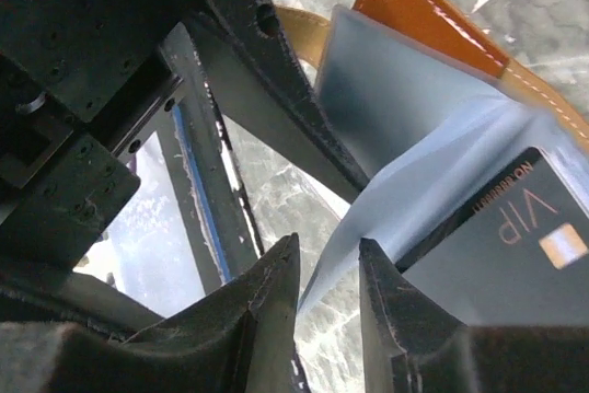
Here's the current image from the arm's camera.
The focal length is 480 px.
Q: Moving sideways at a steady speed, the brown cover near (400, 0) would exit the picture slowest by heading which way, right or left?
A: left
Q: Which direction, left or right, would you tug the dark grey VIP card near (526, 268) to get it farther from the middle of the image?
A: right
